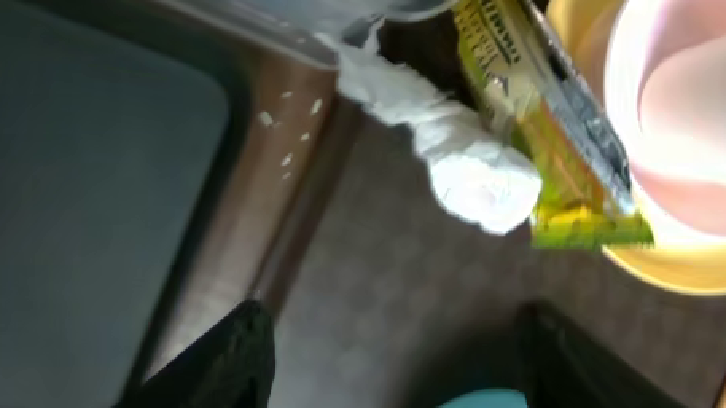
Q1. How much do the fingers need to go left or right to get in line with the white tissue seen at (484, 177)? Tell me briefly.
A1. 0.036 meters to the right, roughly.

Q2. Distance from the jaw tips to the white tissue along the approach axis? Tell me briefly.
A2. Roughly 0.101 meters ahead of the tips.

